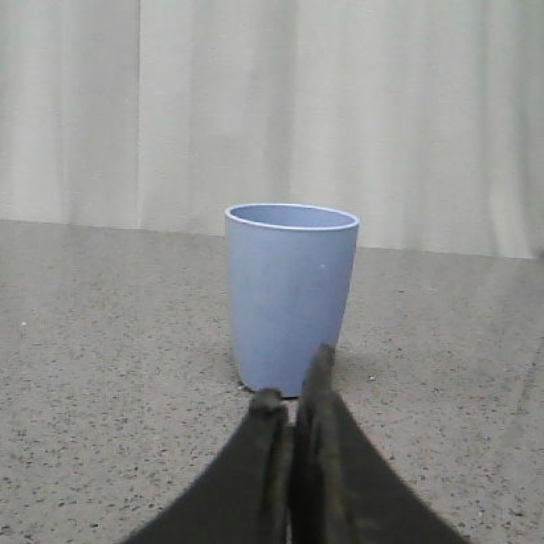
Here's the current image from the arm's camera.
[INFO] the blue cup est. width: 7 centimetres
[INFO] true length of the blue cup: 12 centimetres
[INFO] camera range to the blue cup: 34 centimetres
